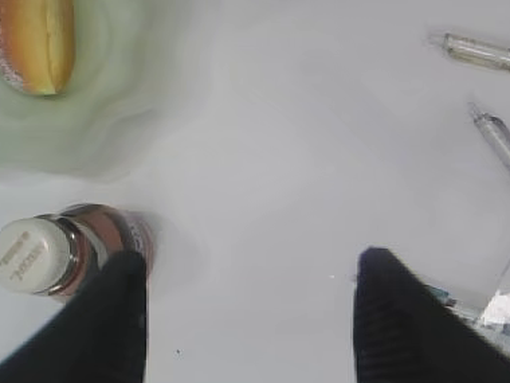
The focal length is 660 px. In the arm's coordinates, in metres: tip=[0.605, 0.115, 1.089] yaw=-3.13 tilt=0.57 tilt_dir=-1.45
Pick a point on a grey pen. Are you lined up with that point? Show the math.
Grey pen: at (493, 128)
Spot straight below the gripper: (277, 268)
Offset right in the picture ≈ 0.141 m
Offset up in the picture ≈ 0.091 m
Picture right, in the arm's axes = (cos(yaw), sin(yaw)) = (cos(-3.13), sin(-3.13)) = (-1.000, -0.012)
Picture up, in the arm's axes = (-sin(yaw), cos(yaw)) = (0.012, -1.000)
Move = offset right × picture right + offset up × picture up = 0.141 × (-1.000, -0.012) + 0.091 × (0.012, -1.000) = (-0.140, -0.093) m
New position = tip + move = (0.605, 0.115) + (-0.140, -0.093) = (0.465, 0.022) m
Length of the move = √((-0.140)² + (-0.093)²) = 0.168 m
Lined up (within 0.02 m)? 0.168 ≥ 0.02, so no
